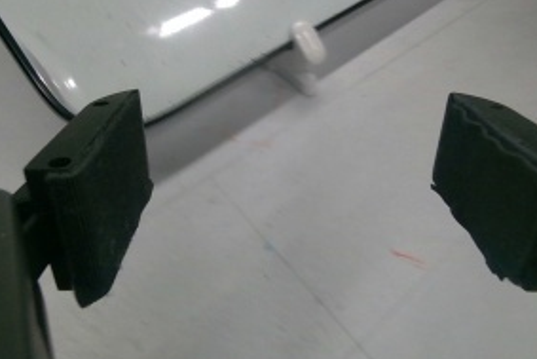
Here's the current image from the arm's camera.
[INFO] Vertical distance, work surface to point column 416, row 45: 0.0 in
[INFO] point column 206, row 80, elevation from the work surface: 1.3 in
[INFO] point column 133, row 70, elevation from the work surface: 1.7 in
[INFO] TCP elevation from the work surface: 2.9 in
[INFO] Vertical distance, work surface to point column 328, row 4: 1.4 in
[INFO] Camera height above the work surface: 6.3 in
